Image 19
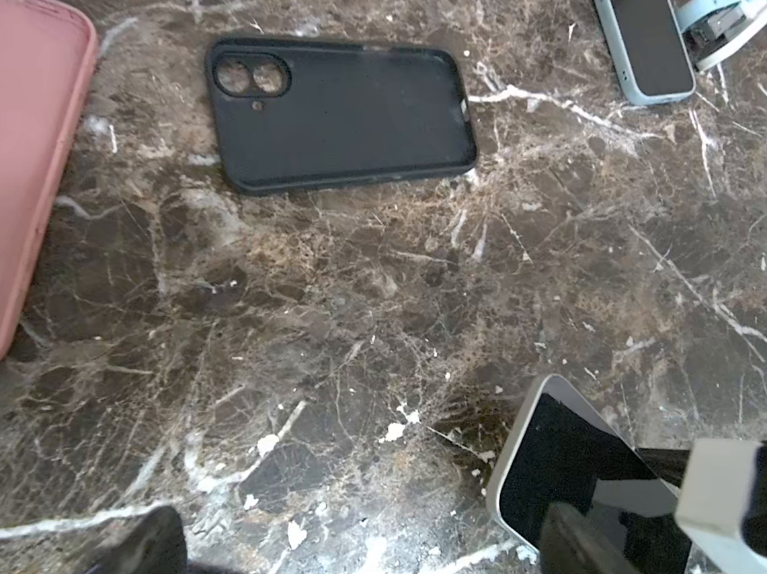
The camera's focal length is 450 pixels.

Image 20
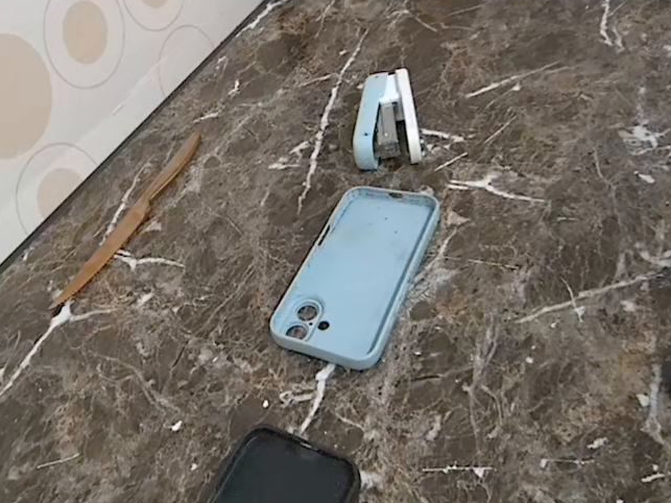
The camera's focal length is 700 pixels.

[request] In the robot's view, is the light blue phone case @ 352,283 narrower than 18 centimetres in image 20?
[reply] Yes
